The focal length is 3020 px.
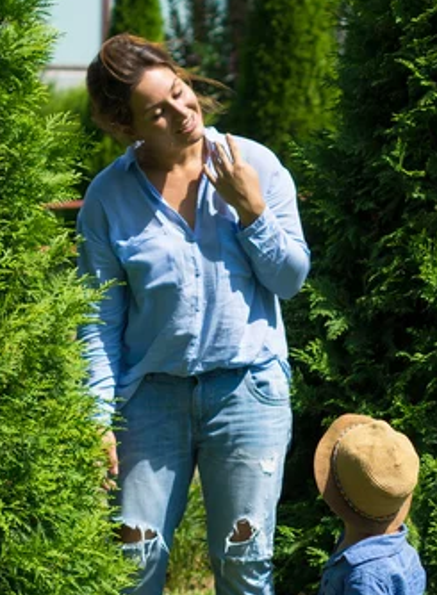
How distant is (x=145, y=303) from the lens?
8828 mm

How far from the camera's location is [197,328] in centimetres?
874

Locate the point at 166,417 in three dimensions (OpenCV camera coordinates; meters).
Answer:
(-0.15, 0.36, 8.99)

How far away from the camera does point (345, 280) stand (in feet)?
30.9

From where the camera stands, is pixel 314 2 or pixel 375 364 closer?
pixel 375 364

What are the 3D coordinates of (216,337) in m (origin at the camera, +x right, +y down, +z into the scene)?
(-0.01, 0.12, 8.75)

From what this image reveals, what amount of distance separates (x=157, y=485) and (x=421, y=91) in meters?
1.43

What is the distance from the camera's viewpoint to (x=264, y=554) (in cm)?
903

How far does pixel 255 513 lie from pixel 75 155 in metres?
1.32

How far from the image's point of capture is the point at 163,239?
8.77 m

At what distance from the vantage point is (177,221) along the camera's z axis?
886 centimetres

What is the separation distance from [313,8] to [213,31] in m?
8.28

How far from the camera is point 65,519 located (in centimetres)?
803

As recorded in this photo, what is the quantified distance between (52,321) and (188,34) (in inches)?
1140

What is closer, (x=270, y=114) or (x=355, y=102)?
(x=355, y=102)

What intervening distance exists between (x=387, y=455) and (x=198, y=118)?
2324 mm

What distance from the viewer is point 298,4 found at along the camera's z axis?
2757 cm

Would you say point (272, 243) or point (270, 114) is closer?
point (272, 243)

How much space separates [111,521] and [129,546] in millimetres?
124

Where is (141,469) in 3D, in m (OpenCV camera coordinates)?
(-0.23, 0.52, 9.03)

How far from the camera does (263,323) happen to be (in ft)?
29.2
